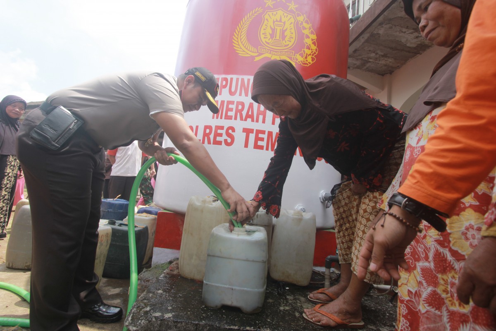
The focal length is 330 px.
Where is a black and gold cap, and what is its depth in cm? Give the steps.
Position in the image: (206, 85)
Edges: (197, 67), (218, 111)
Apparent size = sqrt((218 - 197)**2 + (111 - 67)**2) = 49 px
Actual size ~ 23.5 cm
Distance = focal length * actual size / apparent size = 330 * 23.5 / 49 = 158.3 cm
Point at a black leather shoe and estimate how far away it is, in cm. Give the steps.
Position in the image: (102, 313)
Edges: (81, 313), (122, 313)
Apparent size = 122 - 81 = 41 px
Actual size ~ 18.0 cm
Distance = focal length * actual size / apparent size = 330 * 18.0 / 41 = 144.9 cm
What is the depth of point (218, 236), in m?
1.240
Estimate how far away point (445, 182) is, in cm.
62.6
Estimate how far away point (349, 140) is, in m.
1.309
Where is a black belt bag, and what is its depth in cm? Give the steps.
Position in the image: (55, 126)
Edges: (36, 142), (71, 113)
Apparent size = sqrt((71 - 36)**2 + (142 - 113)**2) = 45 px
Actual size ~ 16.2 cm
Distance = focal length * actual size / apparent size = 330 * 16.2 / 45 = 118.8 cm
